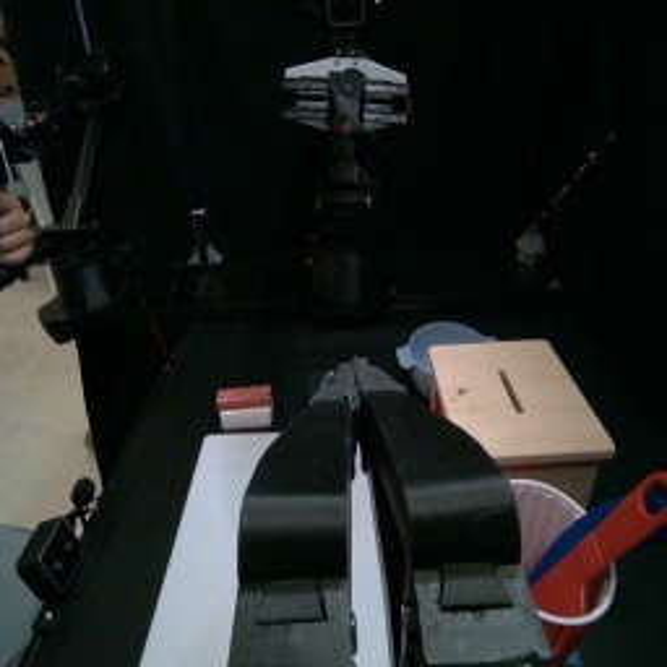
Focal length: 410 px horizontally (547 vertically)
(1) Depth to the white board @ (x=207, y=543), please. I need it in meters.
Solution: 0.453
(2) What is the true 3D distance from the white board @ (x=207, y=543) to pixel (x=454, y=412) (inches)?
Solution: 11.4
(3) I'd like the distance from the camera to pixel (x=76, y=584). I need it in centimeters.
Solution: 42.0
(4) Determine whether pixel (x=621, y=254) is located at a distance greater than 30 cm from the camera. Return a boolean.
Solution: True
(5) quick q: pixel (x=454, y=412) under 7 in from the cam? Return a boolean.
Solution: False
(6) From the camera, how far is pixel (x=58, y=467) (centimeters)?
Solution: 153.8
